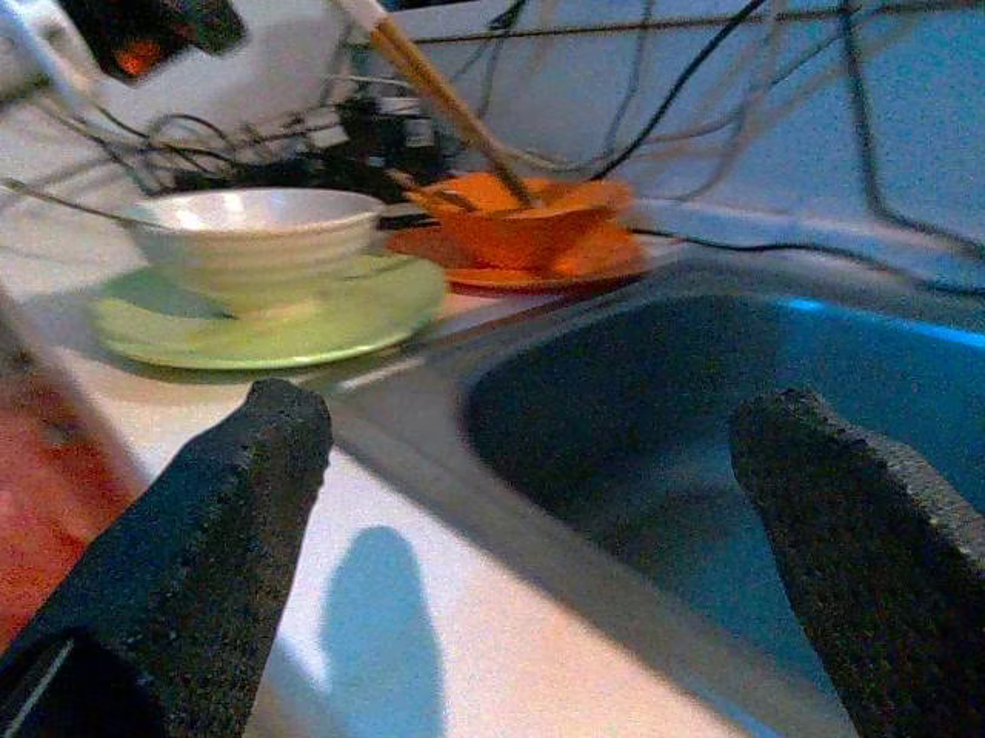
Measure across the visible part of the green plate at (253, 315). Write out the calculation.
Actual span ≈ 20.9 cm
Opposite edges: (93, 325), (439, 305)
Span in the image = √((439 - 93)² + (325 - 305)²) = 347 px
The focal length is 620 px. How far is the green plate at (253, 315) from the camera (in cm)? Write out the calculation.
Distance from the camera = focal length · actual span / span in the image = 620 · 20.9 / 347 = 37.3 cm
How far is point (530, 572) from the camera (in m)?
0.198
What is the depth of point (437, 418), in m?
0.294
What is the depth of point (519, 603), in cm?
18.6
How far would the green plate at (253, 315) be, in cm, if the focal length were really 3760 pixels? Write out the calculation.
Distance from the camera = focal length · actual span / span in the image = 3760 · 20.9 / 347 = 226.5 cm
